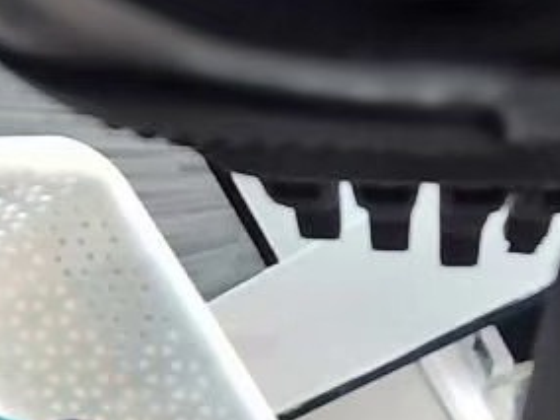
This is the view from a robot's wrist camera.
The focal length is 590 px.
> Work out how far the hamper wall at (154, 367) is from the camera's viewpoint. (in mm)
341mm, roughly.
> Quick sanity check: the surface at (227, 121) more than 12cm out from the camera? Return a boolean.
false
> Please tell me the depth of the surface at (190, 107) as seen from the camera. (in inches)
2.6in or so.
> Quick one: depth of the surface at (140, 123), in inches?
Maybe 2.8in.
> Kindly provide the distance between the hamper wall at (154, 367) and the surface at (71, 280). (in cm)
About 6.5cm apart.
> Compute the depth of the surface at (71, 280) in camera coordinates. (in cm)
Maybe 34.6cm.
